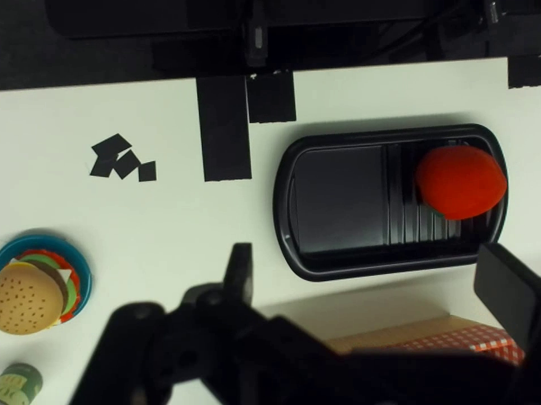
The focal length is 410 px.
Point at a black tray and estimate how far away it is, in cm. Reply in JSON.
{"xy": [340, 197], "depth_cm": 46.0}
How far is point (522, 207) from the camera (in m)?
0.495
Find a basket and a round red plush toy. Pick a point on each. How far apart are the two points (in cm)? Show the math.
Basket: at (440, 340), depth: about 43.0 cm
Round red plush toy: at (460, 182), depth: about 40.1 cm
Offset across the image: about 16.3 cm
Depth offset = 43.0 - 40.1 = 2.9 cm
Distance = sqrt(offset across the image^2 + depth offset^2) = sqrt(16.3^2 + 2.9^2) = 16.6 cm
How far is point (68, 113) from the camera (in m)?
0.416
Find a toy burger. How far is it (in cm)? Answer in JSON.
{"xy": [25, 297], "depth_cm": 37.8}
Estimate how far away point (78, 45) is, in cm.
100.0
